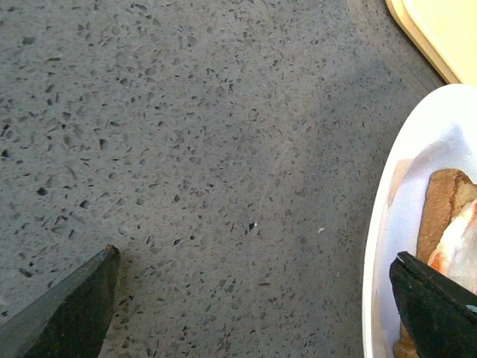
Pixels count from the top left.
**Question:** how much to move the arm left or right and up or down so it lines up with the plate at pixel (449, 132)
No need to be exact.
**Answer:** Right 11 cm, up 1 cm

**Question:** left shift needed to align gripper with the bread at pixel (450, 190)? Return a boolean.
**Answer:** False

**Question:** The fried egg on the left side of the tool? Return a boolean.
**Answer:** False

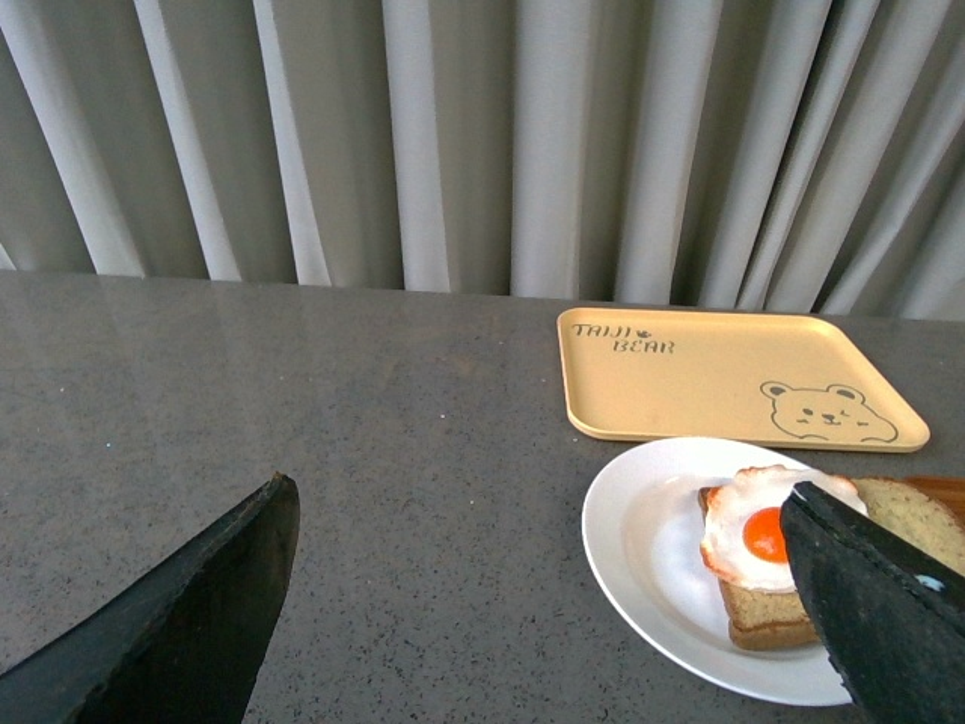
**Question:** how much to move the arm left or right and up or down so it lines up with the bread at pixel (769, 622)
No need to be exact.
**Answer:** Right 15 cm, down 22 cm

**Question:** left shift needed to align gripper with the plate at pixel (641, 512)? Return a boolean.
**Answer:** False

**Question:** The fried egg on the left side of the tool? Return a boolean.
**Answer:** False

